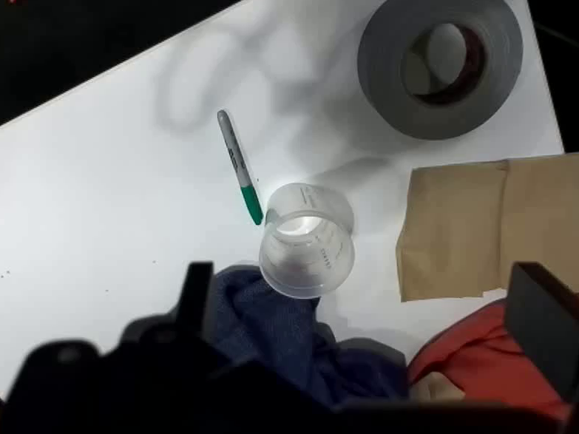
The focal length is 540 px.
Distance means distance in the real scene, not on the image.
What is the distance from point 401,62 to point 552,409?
1.628ft

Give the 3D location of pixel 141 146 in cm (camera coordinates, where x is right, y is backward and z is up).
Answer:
(-16.0, -57.9, 7.6)

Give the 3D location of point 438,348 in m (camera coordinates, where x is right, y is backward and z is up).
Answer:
(0.195, -0.727, -0.173)

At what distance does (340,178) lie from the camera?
2.040ft

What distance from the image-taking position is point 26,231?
0.61m

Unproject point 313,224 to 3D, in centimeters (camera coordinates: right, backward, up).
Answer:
(2.6, -60.6, -0.8)

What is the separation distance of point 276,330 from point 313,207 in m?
0.17

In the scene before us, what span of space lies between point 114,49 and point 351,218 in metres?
0.84

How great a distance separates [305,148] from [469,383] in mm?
380

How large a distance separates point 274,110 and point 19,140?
0.27 meters

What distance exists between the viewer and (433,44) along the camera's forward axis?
1.874ft

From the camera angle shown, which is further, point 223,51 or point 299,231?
point 299,231

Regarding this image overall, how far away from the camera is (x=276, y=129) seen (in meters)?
0.59

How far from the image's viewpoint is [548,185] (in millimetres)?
650

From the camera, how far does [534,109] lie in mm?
613

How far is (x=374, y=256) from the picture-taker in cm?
67.1

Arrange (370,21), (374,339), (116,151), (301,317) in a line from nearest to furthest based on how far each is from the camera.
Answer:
(370,21), (116,151), (301,317), (374,339)

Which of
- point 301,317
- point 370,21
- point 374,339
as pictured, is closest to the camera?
point 370,21

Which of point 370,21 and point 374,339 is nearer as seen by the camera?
point 370,21

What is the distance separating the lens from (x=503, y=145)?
628 millimetres

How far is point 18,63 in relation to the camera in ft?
3.98

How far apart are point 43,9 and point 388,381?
107.4 cm
